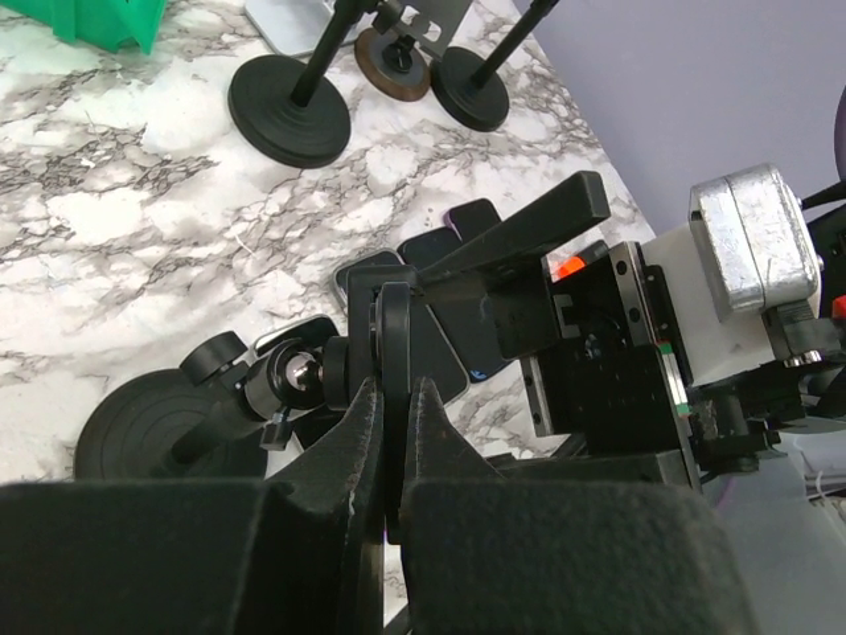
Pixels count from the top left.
**Is the gripper located left or right of the phone near <432, 356> in the camera view?**
left

**With respect to the phone near <432, 356>, what is the relative position of the green bin near <107, 25> along the camera's left/right, up/down and forward/back axes? Give it in cm. Use signs: + is right and down and forward.**
-24.1, -24.9, -8.4

